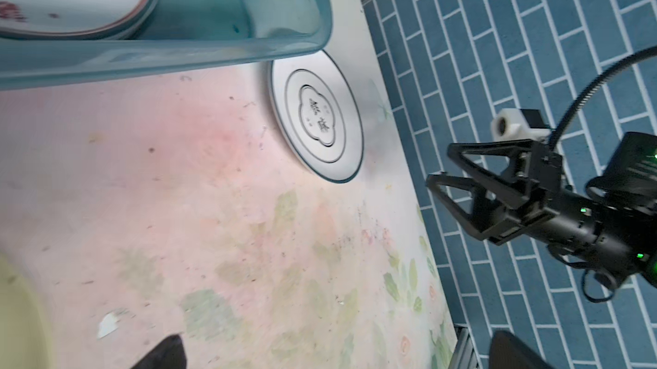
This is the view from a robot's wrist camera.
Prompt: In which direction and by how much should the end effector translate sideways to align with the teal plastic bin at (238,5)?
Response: Left 10.7 centimeters

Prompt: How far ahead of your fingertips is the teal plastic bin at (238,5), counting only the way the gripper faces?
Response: Approximately 30.5 centimeters

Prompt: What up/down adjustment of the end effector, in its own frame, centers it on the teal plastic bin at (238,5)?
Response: Up 7.7 centimeters

